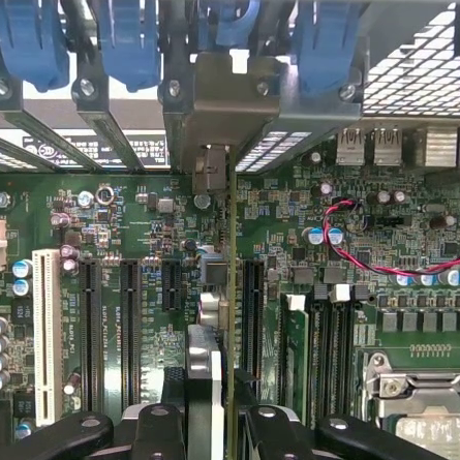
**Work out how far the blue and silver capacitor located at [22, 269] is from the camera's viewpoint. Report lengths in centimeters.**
about 19.8 cm

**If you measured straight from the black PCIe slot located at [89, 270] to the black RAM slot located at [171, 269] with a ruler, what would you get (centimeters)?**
about 4.0 cm

